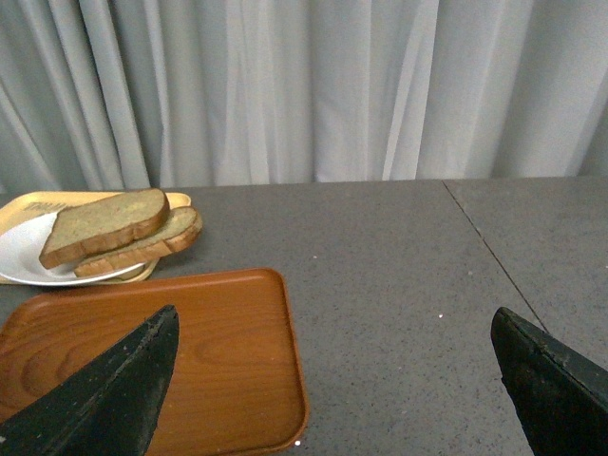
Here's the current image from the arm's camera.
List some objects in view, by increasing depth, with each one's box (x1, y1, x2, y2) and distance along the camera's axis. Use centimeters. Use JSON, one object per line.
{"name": "brown tray", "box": [0, 269, 309, 456], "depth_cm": 34.7}
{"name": "bread slice", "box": [39, 188, 170, 269], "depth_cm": 45.4}
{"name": "bread slice", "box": [74, 206, 202, 276], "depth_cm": 47.4}
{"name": "white plate", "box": [0, 213, 144, 286], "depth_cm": 51.5}
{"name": "grey curtain", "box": [0, 0, 608, 193], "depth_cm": 58.9}
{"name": "beige tray", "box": [0, 191, 191, 285], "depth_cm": 62.8}

